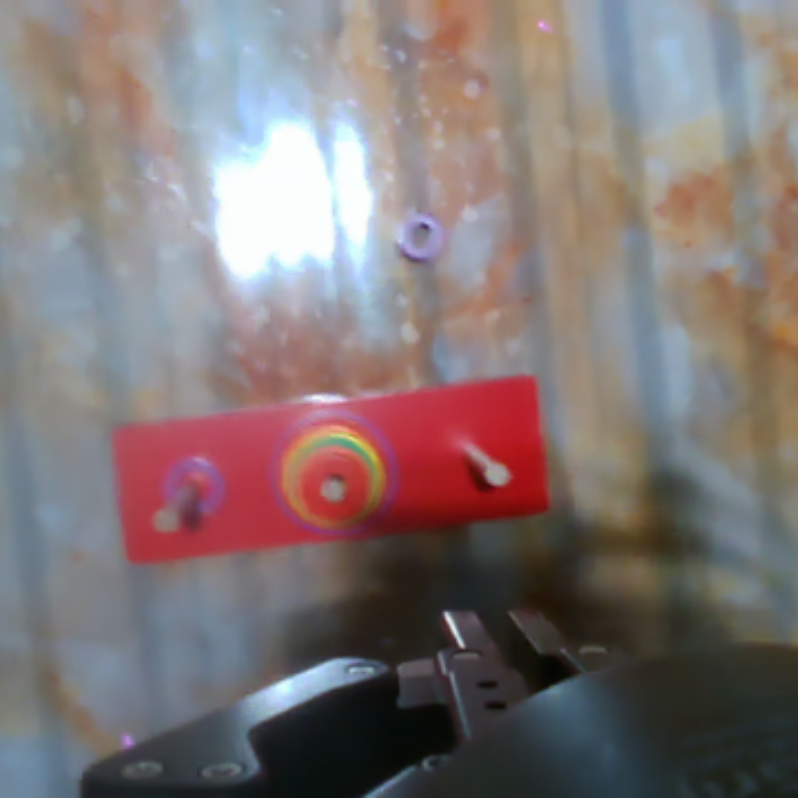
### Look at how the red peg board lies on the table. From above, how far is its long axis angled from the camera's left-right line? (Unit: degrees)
7°

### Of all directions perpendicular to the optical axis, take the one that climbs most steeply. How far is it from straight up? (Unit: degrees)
85°

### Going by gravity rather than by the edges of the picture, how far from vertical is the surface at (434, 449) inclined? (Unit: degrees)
87°

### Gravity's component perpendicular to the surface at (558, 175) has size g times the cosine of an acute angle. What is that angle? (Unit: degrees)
0°

